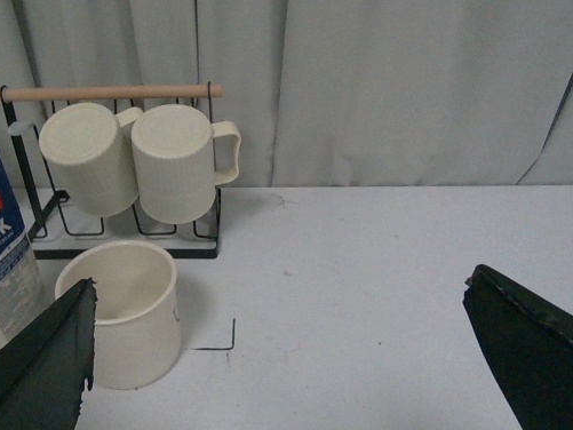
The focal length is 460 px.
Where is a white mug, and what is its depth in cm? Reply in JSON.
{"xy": [86, 150], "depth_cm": 41.5}
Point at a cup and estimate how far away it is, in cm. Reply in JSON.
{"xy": [137, 334], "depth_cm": 33.4}
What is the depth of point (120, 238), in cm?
53.8
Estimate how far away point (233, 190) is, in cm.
63.1
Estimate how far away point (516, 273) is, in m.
0.47
